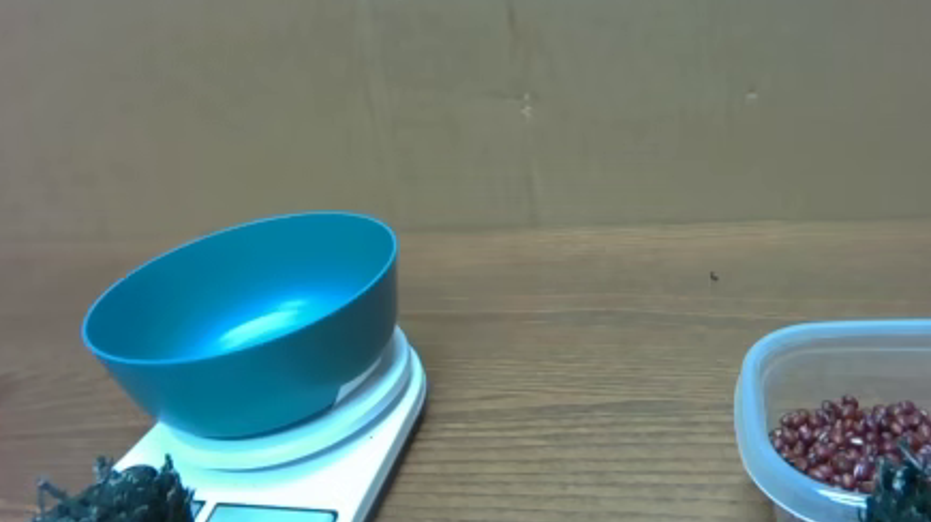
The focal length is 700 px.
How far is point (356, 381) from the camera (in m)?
0.368
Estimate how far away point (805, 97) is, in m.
0.552
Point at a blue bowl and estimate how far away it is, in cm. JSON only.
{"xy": [245, 324], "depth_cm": 44.7}
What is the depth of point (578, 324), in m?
0.488
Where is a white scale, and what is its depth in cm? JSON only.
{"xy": [287, 486], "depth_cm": 34.1}
